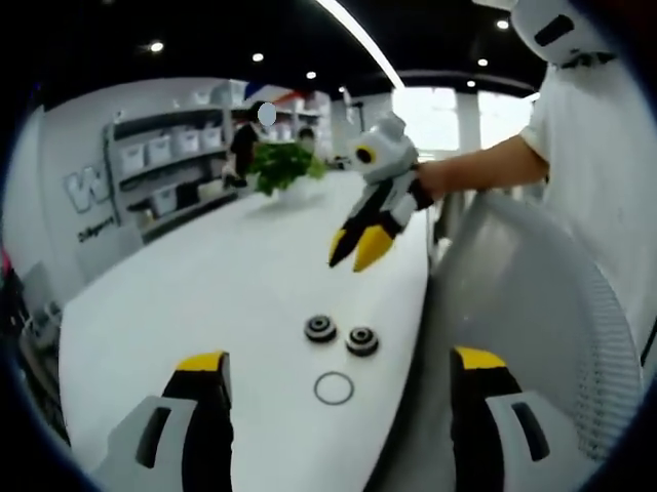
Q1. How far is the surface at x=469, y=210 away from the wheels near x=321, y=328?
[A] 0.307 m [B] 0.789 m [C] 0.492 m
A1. [A] 0.307 m

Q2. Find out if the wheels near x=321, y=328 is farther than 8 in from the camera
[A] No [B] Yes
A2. [B] Yes

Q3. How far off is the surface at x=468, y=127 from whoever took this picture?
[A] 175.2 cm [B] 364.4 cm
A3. [B] 364.4 cm

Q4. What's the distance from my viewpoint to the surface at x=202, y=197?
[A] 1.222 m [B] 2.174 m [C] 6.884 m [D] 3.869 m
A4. [B] 2.174 m

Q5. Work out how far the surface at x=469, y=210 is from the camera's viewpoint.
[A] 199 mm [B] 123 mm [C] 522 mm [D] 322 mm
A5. [D] 322 mm

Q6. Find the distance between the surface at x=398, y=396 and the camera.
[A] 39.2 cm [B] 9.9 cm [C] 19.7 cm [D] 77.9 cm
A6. [C] 19.7 cm

